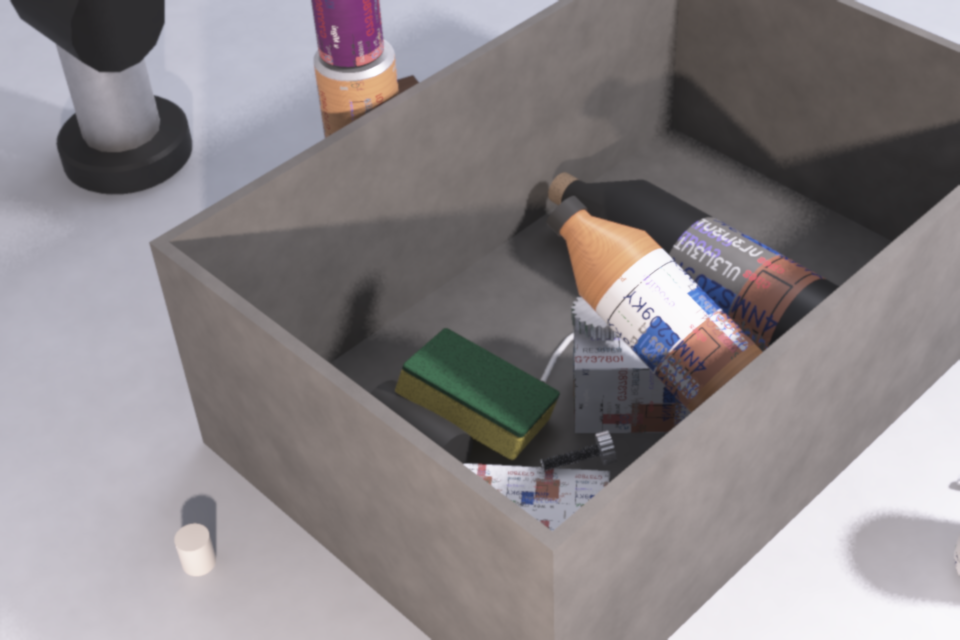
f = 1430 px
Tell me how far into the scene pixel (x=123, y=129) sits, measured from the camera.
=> ~1404mm
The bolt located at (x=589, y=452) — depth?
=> ~1053mm
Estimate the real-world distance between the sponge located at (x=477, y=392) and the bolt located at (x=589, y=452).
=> ~121mm
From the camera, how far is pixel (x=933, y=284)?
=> ~1072mm
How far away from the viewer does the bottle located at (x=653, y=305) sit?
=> ~1024mm
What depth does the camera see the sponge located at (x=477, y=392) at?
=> ~1132mm
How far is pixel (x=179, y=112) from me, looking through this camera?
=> ~1464mm
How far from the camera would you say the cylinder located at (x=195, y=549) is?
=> ~1067mm
